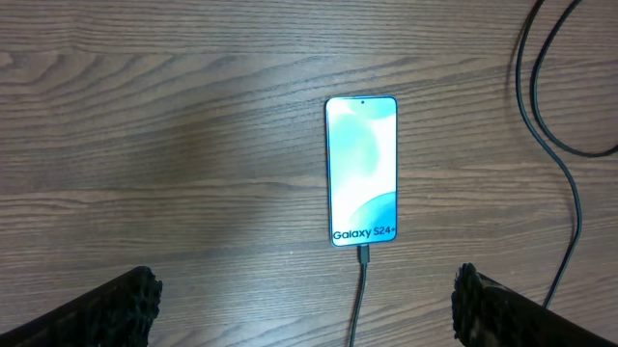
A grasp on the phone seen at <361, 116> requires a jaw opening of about seven centimetres.
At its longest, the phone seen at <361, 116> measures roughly sixteen centimetres.
